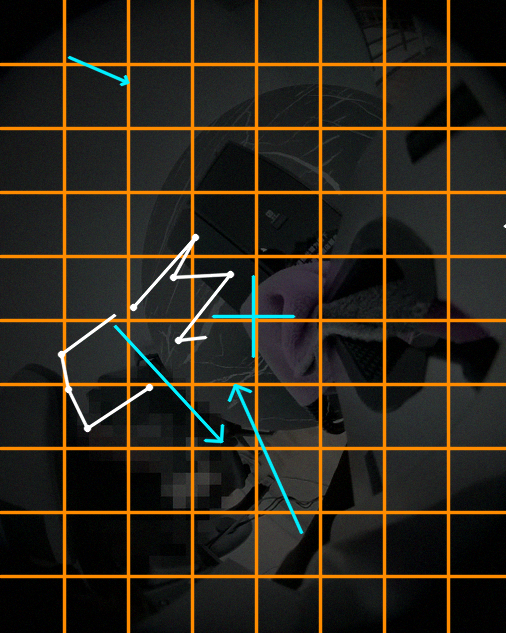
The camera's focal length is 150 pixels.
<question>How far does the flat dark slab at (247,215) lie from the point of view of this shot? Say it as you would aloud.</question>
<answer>Four inches</answer>
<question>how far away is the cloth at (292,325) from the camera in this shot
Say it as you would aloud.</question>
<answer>Four inches</answer>
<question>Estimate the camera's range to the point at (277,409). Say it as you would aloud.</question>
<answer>Seven inches</answer>
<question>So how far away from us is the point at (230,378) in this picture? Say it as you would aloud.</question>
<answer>Nine inches</answer>
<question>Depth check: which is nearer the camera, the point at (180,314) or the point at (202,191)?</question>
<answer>The point at (202,191)</answer>
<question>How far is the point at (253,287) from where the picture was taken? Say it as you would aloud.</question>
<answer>Five inches</answer>
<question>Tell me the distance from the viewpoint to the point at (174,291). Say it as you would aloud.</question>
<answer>Thirteen inches</answer>
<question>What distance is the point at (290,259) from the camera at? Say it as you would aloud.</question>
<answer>Four inches</answer>
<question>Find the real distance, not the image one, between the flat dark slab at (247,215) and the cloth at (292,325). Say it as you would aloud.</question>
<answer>Four inches</answer>
